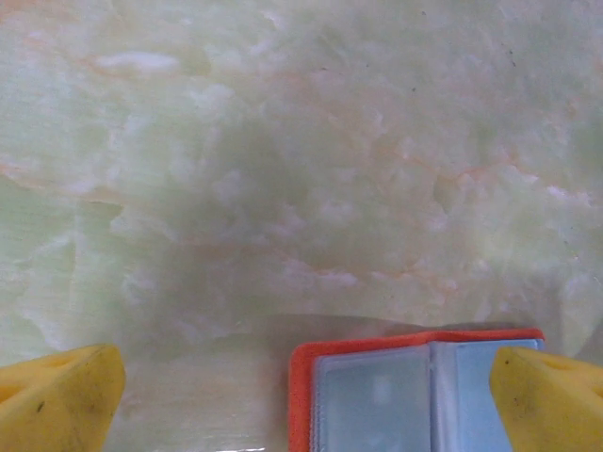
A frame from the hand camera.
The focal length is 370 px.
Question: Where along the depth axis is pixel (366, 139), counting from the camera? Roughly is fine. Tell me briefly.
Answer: 18 centimetres or so.

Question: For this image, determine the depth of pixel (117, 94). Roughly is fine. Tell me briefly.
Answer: That's 15 centimetres.

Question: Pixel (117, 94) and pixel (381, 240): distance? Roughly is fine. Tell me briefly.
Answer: Somewhere around 13 centimetres.

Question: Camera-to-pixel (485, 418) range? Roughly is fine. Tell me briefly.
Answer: Close to 18 centimetres.

